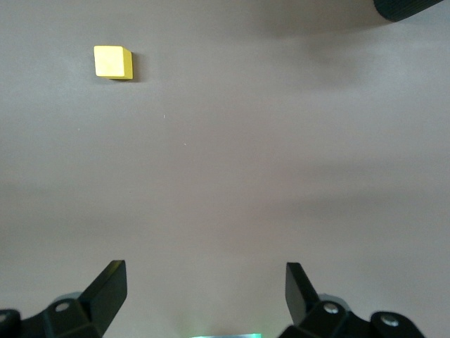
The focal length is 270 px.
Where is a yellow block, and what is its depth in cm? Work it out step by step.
Position in the image: (113, 59)
Endpoints: (95, 62), (131, 62)
Apparent size = 131 - 95 = 36 px
Actual size ≈ 6.2 cm
Distance from the camera = focal length × actual size / apparent size = 270 × 6.2 / 36 = 46.5 cm
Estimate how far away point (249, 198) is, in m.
0.57
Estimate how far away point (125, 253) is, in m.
0.60
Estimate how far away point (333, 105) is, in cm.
53.5
